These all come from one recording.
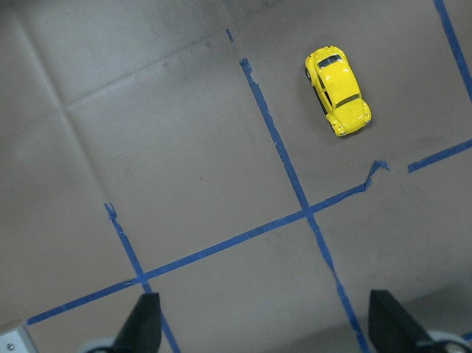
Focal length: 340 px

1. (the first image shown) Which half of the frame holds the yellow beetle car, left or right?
right
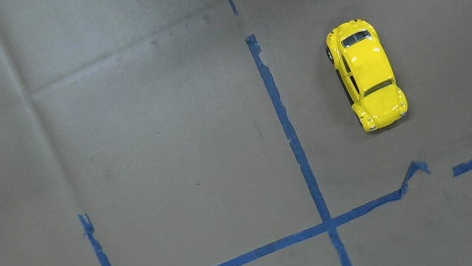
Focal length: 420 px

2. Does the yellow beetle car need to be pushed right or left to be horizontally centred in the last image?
left
